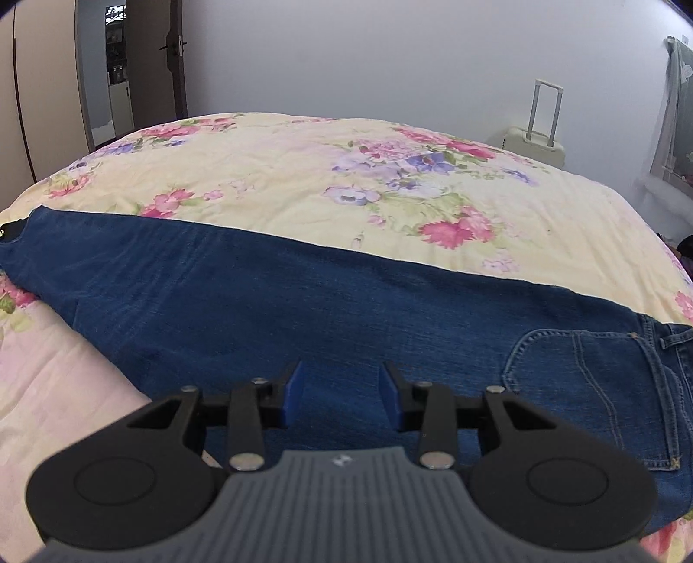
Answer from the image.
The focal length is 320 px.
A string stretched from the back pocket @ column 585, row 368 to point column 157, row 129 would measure 47 inches.
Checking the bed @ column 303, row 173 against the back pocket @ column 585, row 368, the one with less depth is the back pocket.
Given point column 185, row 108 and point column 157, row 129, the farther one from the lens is point column 185, row 108.
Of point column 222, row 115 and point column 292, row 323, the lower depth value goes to point column 292, row 323.
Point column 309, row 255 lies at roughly 12 inches from the camera.
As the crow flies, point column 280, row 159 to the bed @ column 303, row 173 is 3 inches.
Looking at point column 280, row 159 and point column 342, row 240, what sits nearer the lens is point column 342, row 240.
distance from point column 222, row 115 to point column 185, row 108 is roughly 56 inches
